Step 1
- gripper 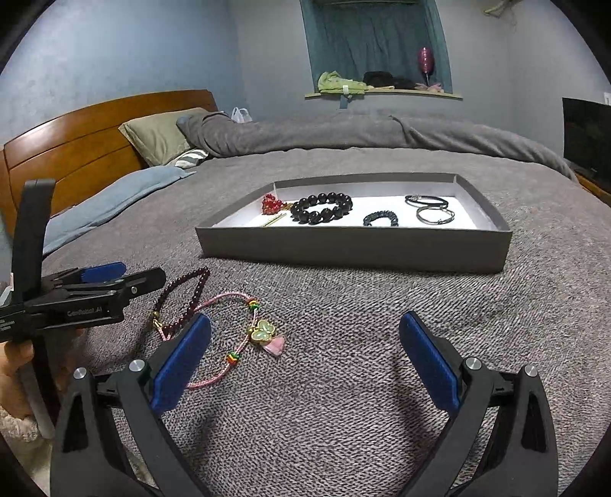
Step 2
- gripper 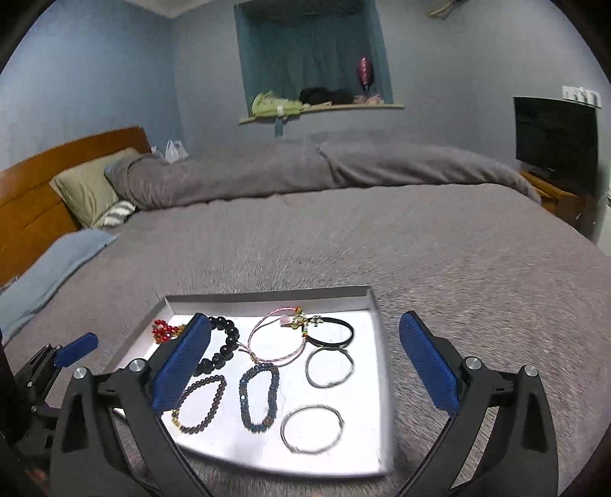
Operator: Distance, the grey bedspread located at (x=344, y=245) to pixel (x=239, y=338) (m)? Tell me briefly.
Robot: Somewhere around 0.244 m.
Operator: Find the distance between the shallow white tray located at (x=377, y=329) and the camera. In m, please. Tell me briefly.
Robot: Close to 0.213 m.
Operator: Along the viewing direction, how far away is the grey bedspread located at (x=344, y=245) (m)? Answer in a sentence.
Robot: The camera is 0.414 m from the grey bedspread located at (x=344, y=245).
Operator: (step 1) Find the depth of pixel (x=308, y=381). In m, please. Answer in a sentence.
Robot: I'd say 0.118 m.
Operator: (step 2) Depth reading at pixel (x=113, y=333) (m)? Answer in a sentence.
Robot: Its depth is about 0.278 m.
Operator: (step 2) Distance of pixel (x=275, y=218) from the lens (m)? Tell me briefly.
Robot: Estimated at 0.587 m.
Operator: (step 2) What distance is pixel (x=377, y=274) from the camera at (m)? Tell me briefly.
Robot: Roughly 0.325 m.
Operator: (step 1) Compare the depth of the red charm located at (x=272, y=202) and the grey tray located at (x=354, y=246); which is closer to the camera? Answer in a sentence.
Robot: That would be the grey tray.
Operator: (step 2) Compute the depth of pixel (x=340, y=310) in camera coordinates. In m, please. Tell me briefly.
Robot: 0.264 m or so.
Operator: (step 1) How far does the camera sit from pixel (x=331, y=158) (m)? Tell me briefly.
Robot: Estimated at 0.641 m.
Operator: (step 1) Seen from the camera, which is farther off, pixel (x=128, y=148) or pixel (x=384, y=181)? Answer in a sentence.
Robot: It would be pixel (x=128, y=148).
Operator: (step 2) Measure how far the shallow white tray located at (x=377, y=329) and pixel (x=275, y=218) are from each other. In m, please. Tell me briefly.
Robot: About 0.430 m apart.
